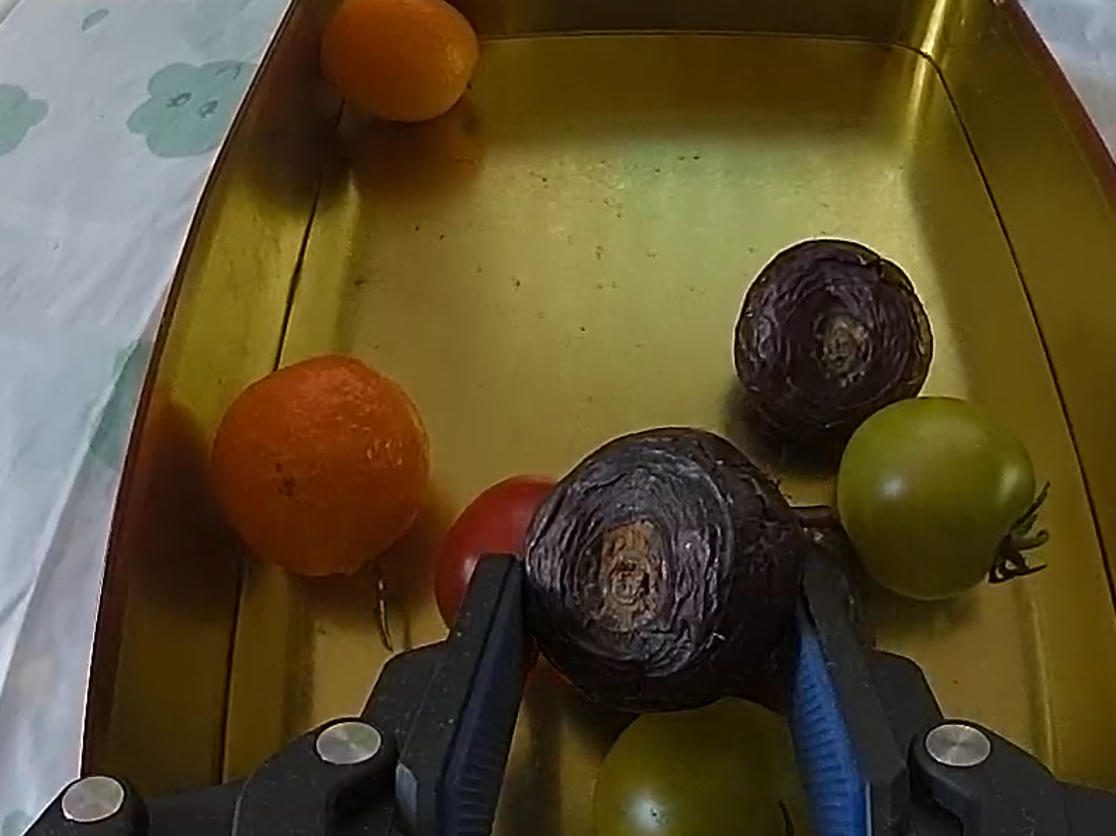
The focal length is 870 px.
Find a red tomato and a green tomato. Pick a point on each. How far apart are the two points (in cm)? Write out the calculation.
Red tomato: at (491, 528), depth ≈ 13.2 cm
Green tomato: at (937, 496), depth ≈ 13.5 cm
Offset across the image ≈ 7.2 cm
Depth offset = 13.5 − 13.2 = 0.3 cm
Straight-line distance = √(offset across the image² + depth offset²) = √(7.2² + 0.3²) = 7.2 cm
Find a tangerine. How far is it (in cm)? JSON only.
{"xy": [320, 465], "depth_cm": 12.9}
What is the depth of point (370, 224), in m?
0.20
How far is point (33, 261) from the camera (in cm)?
19.5
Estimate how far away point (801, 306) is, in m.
0.16
